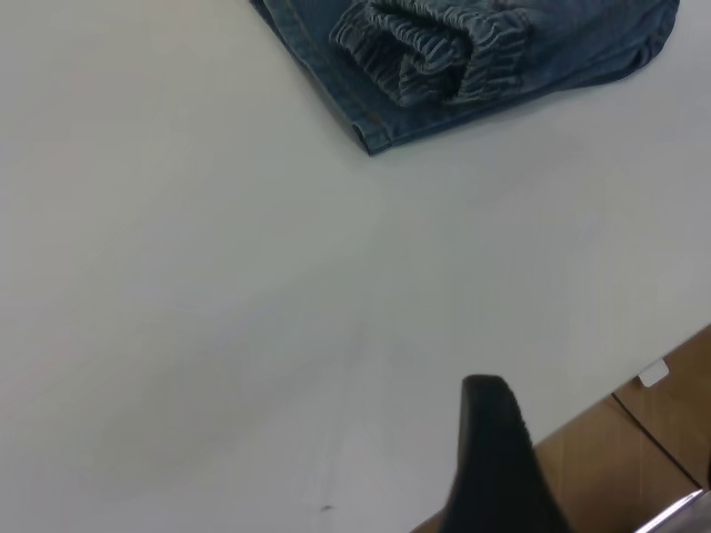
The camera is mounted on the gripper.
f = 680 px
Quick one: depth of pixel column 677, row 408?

Roughly 435 millimeters.

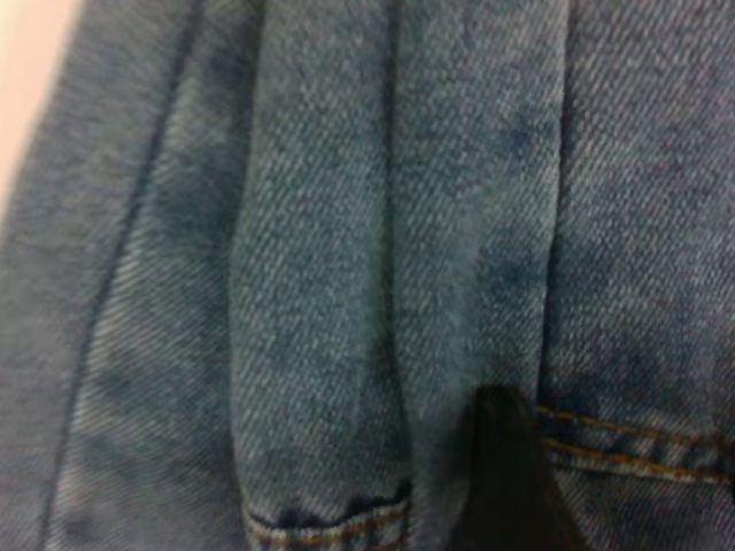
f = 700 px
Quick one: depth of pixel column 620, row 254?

Roughly 108 millimeters.

